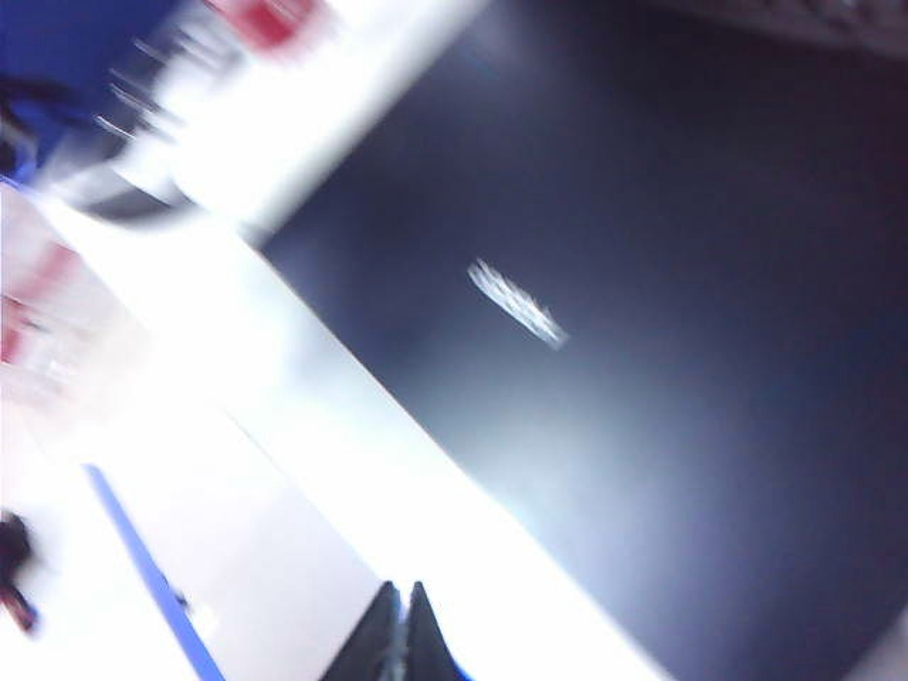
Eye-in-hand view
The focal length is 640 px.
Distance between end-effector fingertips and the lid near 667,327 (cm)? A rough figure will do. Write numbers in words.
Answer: Nineteen centimetres.
